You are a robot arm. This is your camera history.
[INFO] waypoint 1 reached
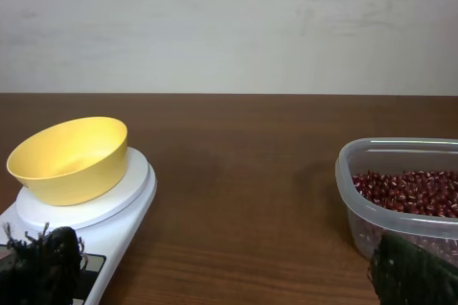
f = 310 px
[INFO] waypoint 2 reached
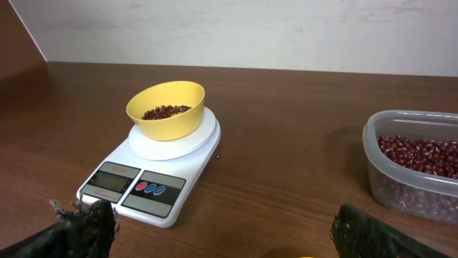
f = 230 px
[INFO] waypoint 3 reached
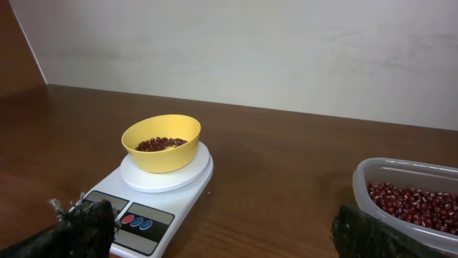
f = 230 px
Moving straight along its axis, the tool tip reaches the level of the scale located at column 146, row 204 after 17 centimetres.
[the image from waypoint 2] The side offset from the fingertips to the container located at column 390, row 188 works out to 17 centimetres right.
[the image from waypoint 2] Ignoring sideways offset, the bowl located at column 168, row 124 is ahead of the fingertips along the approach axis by 21 centimetres.
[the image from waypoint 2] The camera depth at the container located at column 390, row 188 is 24 centimetres.
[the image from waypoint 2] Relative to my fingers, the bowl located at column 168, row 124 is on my left.
